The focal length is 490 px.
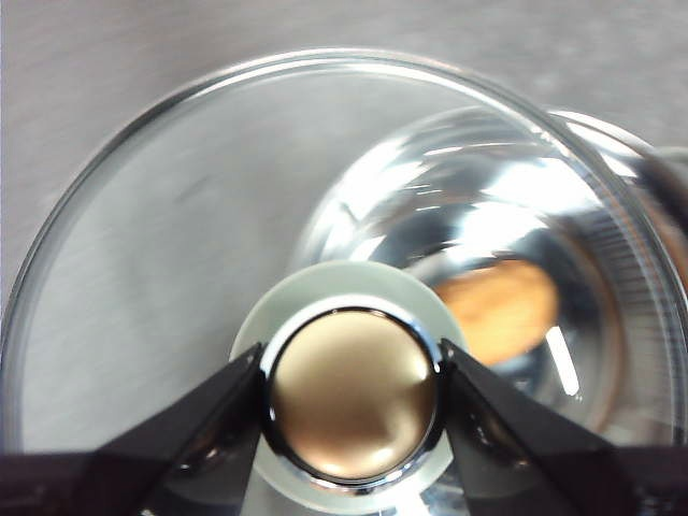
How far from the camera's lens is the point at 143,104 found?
0.41 m

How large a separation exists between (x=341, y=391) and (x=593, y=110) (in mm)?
426

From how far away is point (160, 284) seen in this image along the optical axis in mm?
378

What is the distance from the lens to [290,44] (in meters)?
0.44

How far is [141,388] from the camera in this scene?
35.9 cm

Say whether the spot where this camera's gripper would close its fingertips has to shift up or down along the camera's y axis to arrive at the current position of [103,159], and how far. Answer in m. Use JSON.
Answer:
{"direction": "up", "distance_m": 0.072}

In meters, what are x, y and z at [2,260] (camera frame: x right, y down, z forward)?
(-0.268, 0.001, 0.375)

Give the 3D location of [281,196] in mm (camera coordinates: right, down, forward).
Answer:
(-59, -52, 402)

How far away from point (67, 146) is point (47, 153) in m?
0.02

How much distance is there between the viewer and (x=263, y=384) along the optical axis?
0.11 metres

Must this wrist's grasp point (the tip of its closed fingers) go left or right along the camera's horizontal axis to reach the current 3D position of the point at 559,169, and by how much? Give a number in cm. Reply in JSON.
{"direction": "right", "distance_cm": 9.5}

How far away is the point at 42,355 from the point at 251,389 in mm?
330

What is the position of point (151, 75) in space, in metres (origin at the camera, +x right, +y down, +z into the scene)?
(-0.172, -0.157, 0.419)

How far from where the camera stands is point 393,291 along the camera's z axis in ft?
0.42

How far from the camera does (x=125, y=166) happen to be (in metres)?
0.40

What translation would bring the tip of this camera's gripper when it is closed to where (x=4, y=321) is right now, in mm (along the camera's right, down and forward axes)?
(-134, -5, 64)

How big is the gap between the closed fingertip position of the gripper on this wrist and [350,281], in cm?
2.4

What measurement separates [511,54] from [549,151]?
26.3cm

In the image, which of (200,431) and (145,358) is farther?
(145,358)

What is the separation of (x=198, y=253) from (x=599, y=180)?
287 mm

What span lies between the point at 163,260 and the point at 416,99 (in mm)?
252

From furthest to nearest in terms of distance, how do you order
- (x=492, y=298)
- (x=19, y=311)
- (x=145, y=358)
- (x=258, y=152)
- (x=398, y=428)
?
(x=258, y=152)
(x=145, y=358)
(x=492, y=298)
(x=19, y=311)
(x=398, y=428)

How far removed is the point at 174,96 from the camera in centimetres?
21.9

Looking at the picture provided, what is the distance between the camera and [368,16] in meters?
0.45

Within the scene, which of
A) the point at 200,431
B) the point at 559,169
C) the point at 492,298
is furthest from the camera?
the point at 492,298

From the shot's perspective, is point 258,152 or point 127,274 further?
point 258,152

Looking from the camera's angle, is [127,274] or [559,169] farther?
[127,274]
